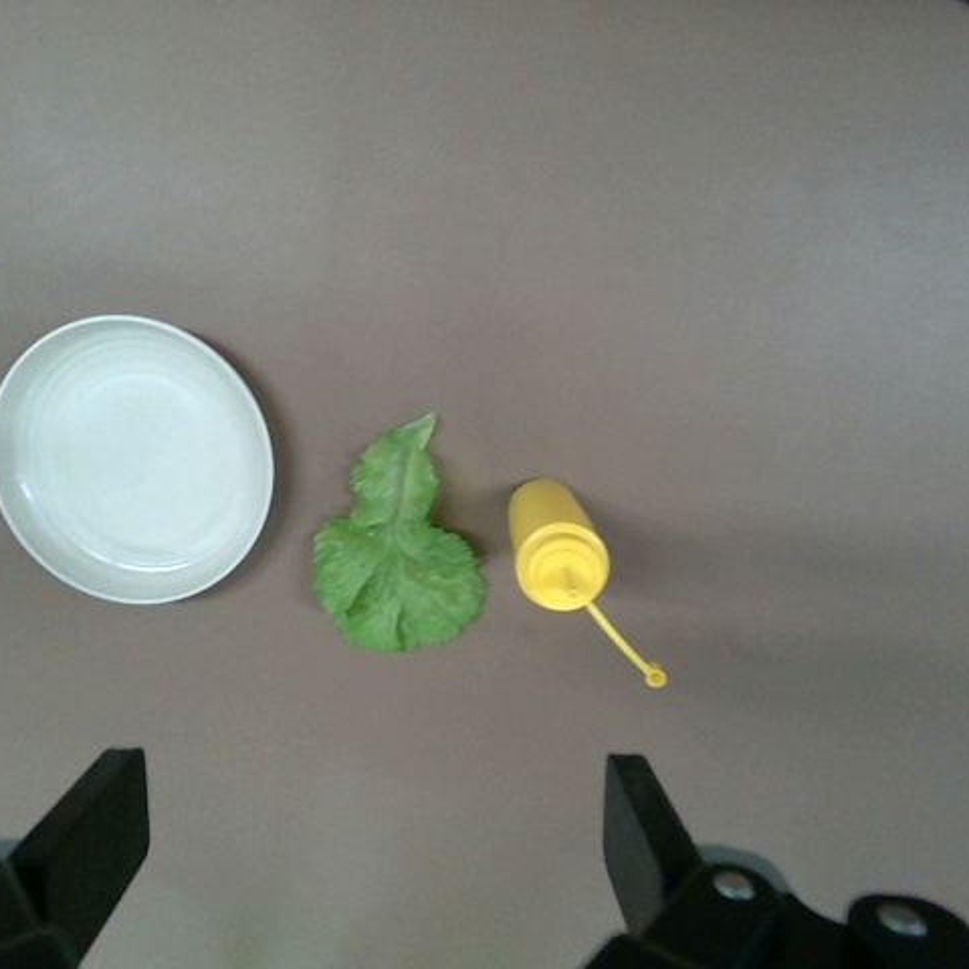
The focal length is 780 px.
1. Sideways move to line up with the plate near (128, 435), please. Report lengths in centimetres. Count left as positive.
20.0
2. how far forward along the approach axis is the plate near (128, 435) relative to the finger tips
Report lengths in centimetres.
39.1
3. How far forward until the jaws are level with the leaf, in centimetres?
38.0
4. how much up/down does the arm need to go, in the gripper's frame, to face the plate near (128, 435) straight on
Report lengths in centimetres. Use signs: + is up.
5.2
